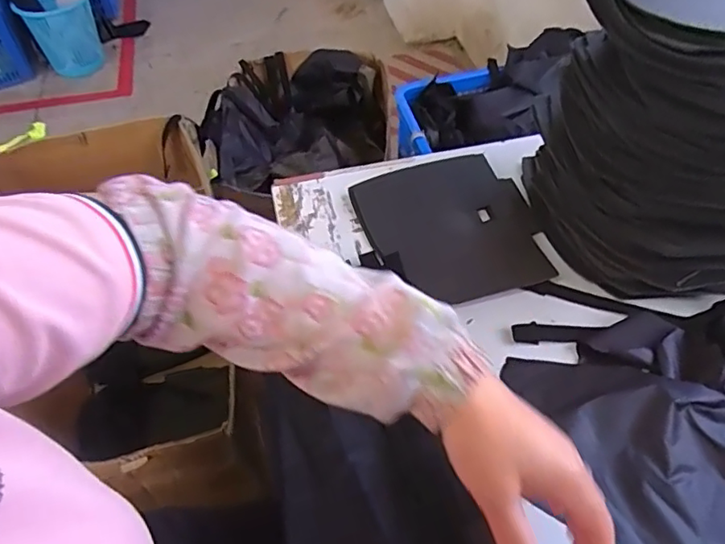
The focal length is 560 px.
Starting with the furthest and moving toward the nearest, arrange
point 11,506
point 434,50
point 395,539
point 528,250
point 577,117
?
point 434,50 → point 528,250 → point 577,117 → point 395,539 → point 11,506

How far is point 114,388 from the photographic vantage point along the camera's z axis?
4.369ft

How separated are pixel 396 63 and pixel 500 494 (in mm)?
2166

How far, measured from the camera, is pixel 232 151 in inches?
47.99

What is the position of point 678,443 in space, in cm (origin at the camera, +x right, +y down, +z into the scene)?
(28.3, 15.4, 50.4)

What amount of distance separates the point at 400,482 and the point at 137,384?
3.403ft

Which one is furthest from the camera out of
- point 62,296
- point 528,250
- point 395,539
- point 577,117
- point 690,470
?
point 528,250

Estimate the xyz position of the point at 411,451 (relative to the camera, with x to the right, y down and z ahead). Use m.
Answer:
(0.042, 0.154, 0.484)

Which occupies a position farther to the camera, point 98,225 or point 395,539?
point 395,539

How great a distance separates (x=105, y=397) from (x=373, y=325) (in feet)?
3.919

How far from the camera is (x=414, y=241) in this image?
707mm

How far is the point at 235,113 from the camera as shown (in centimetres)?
123.2

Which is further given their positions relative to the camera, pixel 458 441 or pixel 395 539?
pixel 395 539

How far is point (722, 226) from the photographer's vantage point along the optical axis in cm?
52.8

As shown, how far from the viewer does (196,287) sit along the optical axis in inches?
13.12

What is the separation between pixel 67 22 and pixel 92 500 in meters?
2.205

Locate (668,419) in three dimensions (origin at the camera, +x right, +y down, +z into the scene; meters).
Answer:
(0.279, 0.135, 0.514)

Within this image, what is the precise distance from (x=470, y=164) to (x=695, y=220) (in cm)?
28.3

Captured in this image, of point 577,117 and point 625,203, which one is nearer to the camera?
point 625,203

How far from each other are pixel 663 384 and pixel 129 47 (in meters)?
2.096

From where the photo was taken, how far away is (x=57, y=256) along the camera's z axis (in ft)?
0.904

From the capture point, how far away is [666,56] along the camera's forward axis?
1.487 feet

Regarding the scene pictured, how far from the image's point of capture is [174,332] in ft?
1.158
